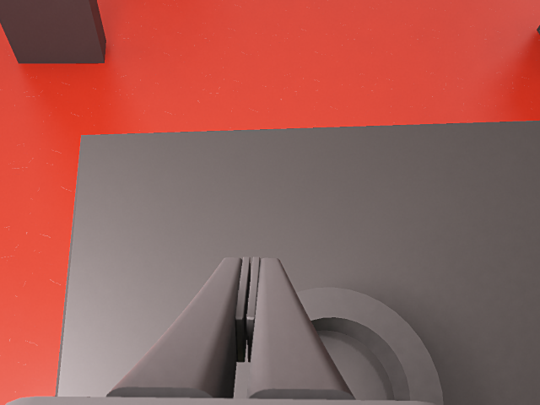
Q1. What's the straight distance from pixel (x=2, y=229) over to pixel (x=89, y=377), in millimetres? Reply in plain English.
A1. Looks like 1115mm.

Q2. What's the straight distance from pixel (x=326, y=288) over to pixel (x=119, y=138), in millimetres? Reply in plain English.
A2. Looks like 188mm.

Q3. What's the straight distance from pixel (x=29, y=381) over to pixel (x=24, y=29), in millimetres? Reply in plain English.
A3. Looks like 1015mm.

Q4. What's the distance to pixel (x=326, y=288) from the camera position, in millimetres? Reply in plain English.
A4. Roughly 268mm from the viewpoint.

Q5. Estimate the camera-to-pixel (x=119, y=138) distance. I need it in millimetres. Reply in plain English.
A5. 342mm or so.

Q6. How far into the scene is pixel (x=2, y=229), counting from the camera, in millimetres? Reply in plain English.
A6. It's 1200mm away.

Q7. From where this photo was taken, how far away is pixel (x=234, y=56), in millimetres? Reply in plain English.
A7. 1642mm or so.

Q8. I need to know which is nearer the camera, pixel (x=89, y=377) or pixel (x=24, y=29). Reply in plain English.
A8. Pixel (x=89, y=377) is closer to the camera.

